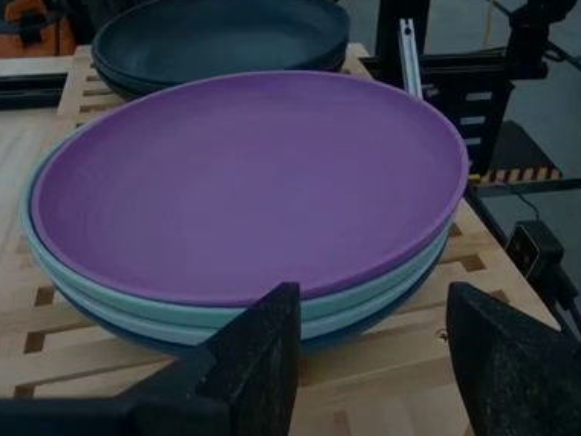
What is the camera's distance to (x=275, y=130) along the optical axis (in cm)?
30.8

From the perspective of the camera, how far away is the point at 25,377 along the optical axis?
0.716ft

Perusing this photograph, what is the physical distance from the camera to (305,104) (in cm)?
31.6

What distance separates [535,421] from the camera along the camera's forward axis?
6.6cm

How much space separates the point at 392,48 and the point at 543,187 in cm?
133.1

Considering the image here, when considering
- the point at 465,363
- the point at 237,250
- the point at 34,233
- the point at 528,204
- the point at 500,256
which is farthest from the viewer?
the point at 528,204

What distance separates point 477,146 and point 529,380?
0.888m

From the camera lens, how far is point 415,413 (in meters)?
0.222

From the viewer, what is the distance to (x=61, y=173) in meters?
0.247

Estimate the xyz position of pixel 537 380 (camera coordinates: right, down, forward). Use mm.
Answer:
(34, 23, 66)

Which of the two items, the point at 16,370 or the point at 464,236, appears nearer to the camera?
the point at 16,370

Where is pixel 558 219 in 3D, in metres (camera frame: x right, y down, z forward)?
(0.957, 0.005, 1.680)

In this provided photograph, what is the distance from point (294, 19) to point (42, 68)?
1.915 ft

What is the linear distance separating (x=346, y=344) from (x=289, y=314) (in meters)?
0.146

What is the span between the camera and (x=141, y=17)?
0.444m

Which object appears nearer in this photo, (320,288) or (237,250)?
(320,288)

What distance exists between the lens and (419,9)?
718 millimetres

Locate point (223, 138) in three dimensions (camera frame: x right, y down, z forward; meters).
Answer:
(-0.039, -0.048, 0.305)

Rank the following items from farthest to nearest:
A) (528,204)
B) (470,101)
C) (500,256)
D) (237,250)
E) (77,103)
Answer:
(528,204), (470,101), (77,103), (500,256), (237,250)

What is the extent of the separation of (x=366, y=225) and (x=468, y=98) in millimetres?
673

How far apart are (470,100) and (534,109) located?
1.766 metres

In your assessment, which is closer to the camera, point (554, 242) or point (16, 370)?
point (16, 370)

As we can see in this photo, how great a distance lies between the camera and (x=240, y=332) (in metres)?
0.080
